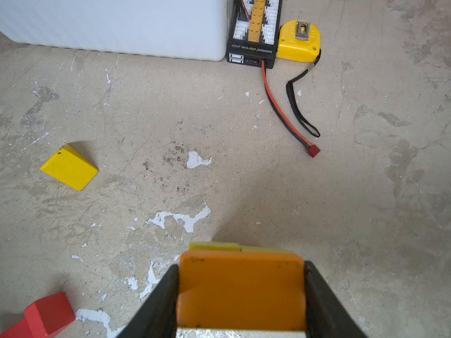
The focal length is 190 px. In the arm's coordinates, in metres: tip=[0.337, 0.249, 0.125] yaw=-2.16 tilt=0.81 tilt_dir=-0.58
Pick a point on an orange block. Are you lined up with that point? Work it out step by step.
Orange block: at (241, 292)
Spot straight below the gripper: (234, 276)
Gap right in the image: about 0.003 m
Gap up in the image: about -0.006 m
Image right, in the arm's axes = (cos(yaw), sin(yaw)) = (cos(-2.16), sin(-2.16)) = (-0.556, -0.831)
Image up, in the arm's axes = (-sin(yaw), cos(yaw)) = (0.831, -0.556)
Move = gap right * image right + gap up * image up = 0.003 * (-0.556, -0.831) + (-0.006) * (0.831, -0.556) = (-0.007, 0.001) m
Goal = tip + move = (0.337, 0.249) + (-0.007, 0.001) = (0.330, 0.250) m
Length of the move = sqrt((-0.007)^2 + 0.001^2) = 0.007 m
Lined up (within 0.02 m)? 0.007 < 0.02, so yes
